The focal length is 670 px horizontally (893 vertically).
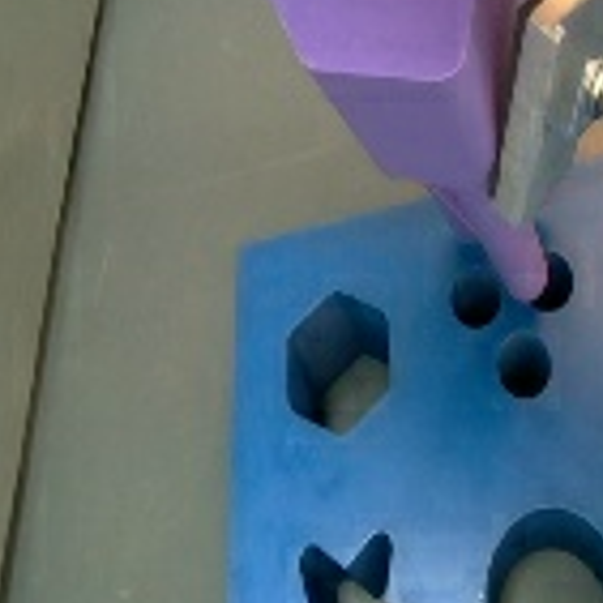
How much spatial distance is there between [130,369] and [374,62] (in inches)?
10.07

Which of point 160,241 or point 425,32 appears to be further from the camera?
point 160,241

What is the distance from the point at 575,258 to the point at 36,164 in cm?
29.2

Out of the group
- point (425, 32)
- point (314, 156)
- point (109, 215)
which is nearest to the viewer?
point (425, 32)

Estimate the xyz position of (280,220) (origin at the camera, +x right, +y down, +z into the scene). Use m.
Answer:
(-0.010, -0.032, 0.348)

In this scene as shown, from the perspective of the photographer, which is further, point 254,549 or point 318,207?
point 318,207

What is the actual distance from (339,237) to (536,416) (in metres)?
0.10

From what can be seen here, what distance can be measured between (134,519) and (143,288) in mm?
89

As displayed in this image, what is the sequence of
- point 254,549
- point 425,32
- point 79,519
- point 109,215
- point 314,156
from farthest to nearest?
point 109,215 > point 314,156 > point 79,519 > point 254,549 > point 425,32

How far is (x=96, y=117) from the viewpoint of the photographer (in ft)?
1.36

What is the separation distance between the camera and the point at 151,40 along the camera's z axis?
426 mm

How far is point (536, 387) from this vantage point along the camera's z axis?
25.5 cm

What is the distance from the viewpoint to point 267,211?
353 mm

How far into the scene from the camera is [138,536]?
31.3 cm

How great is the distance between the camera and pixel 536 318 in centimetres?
23.6

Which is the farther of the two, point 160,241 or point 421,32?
point 160,241

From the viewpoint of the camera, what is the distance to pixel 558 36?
0.11 metres

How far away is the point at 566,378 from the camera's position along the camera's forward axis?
0.23 meters

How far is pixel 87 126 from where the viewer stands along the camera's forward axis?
41.5 cm

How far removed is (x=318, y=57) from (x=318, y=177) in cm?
23.1

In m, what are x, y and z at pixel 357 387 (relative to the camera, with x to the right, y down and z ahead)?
(0.025, 0.028, 0.297)

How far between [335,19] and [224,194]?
25.0 centimetres

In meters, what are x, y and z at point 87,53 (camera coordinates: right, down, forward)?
(-0.134, -0.118, 0.426)
